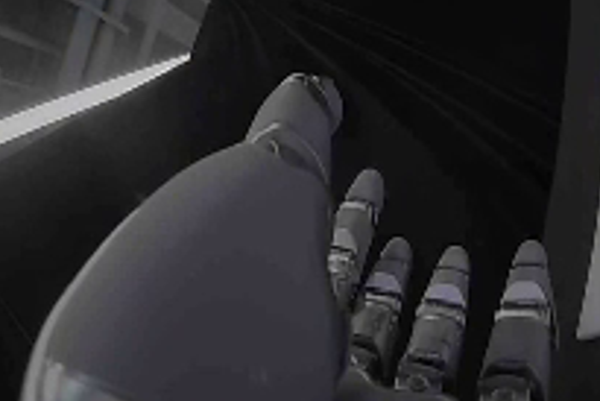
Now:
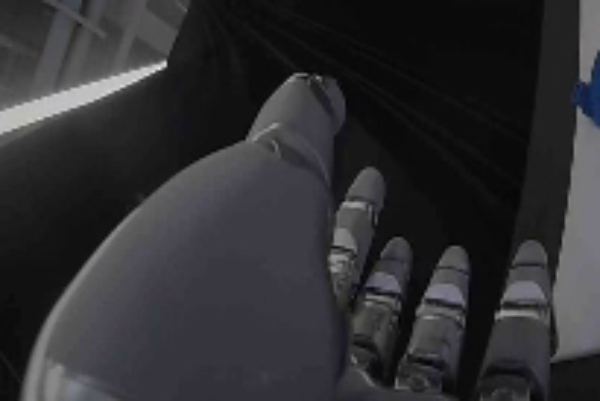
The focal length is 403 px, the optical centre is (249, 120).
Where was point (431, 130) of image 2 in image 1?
[459, 111]
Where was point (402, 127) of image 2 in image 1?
[429, 109]
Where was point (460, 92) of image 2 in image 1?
[487, 72]
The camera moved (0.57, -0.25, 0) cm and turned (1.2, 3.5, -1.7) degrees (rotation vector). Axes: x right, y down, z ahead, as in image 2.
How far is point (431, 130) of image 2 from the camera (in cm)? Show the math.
In image 1: (459, 111)
Lens distortion: too large to triangulate
Estimated depth ≈ 94.2 cm
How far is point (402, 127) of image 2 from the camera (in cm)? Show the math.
In image 1: (429, 109)
Lens distortion: too large to triangulate
Estimated depth ≈ 95.8 cm
